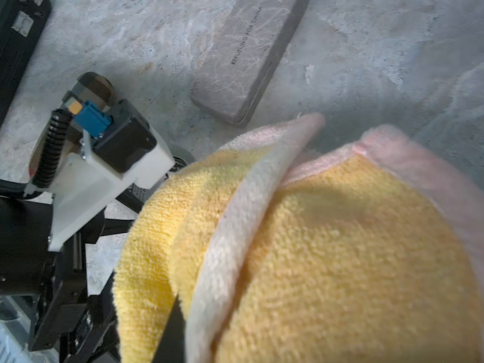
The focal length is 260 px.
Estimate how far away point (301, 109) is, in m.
0.275
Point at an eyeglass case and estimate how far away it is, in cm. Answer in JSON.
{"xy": [250, 46], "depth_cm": 27.9}
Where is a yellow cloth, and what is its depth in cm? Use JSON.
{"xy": [350, 267], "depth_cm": 7.1}
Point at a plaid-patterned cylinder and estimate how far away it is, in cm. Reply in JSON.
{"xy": [89, 87], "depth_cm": 35.1}
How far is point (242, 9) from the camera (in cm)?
29.5
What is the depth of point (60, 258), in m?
0.164
